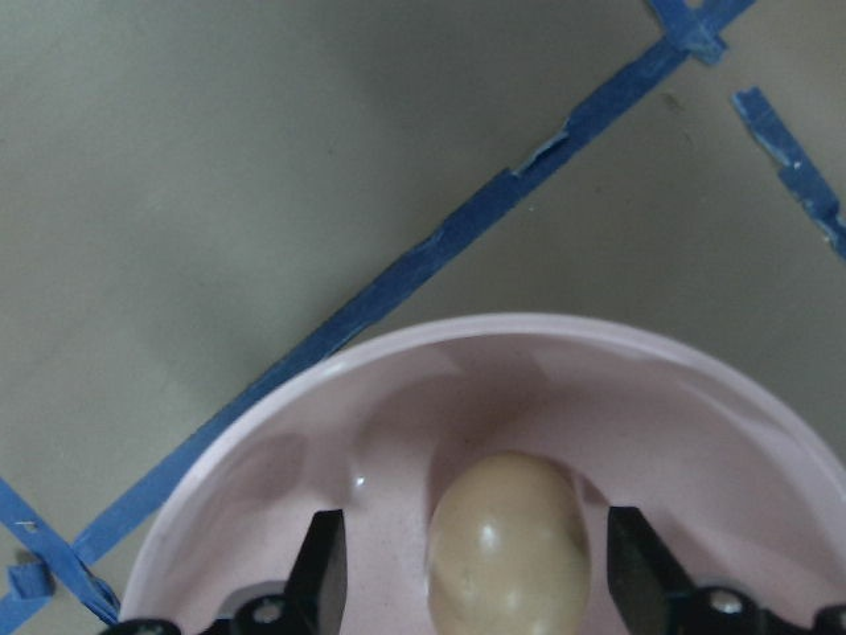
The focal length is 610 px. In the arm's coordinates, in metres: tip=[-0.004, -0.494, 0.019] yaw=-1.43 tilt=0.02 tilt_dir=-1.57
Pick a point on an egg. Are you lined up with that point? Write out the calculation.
Egg: pixel (506, 554)
Spot straight below the gripper: (473, 539)
Offset right in the image ≈ 0.006 m
Offset up in the image ≈ 0.005 m, ignoring height (the point only appears below the landing spot because of the viewpoint)
Image right, in the arm's axes = (cos(yaw), sin(yaw)) = (cos(-1.43), sin(-1.43)) = (0.140, -0.990)
Image up, in the arm's axes = (-sin(yaw), cos(yaw)) = (0.990, 0.140)
Move = offset right · image right + offset up · image up = 0.006 · (0.140, -0.990) + 0.005 · (0.990, 0.140) = (0.006, -0.005) m
Goal = tip + move = (-0.004, -0.494) + (0.006, -0.005) = (0.002, -0.499) m
Length of the move = √(0.006² + (-0.005)²) = 0.008 m
Lined up (within 0.02 m)? 0.008 < 0.02, so yes
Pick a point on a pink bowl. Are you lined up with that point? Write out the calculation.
Pink bowl: pixel (662, 430)
Spot straight below the gripper: (473, 539)
Offset right in the image ≈ 0.045 m
Offset up in the image ≈ 0.031 m
Image right, in the arm's axes = (cos(yaw), sin(yaw)) = (cos(-1.43), sin(-1.43)) = (0.140, -0.990)
Image up, in the arm's axes = (-sin(yaw), cos(yaw)) = (0.990, 0.140)
Move = offset right · image right + offset up · image up = 0.045 · (0.140, -0.990) + 0.031 · (0.990, 0.140) = (0.037, -0.040) m
Goal = tip + move = (-0.004, -0.494) + (0.037, -0.040) = (0.033, -0.534) m
Length of the move = √(0.037² + (-0.040)²) = 0.054 m
Lined up (within 0.02 m)? 0.054 ≥ 0.02, so no
